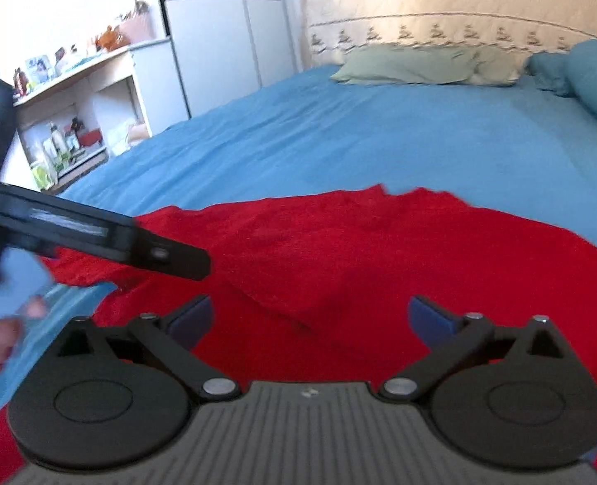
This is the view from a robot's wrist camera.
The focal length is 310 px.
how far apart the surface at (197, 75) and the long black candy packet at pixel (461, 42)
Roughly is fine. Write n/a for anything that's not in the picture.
n/a
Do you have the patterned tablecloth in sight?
No
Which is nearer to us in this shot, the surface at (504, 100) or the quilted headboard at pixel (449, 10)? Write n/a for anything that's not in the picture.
The surface at (504, 100)
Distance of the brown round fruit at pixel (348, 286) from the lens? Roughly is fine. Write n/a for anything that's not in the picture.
n/a
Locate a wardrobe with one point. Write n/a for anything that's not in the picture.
(221, 44)
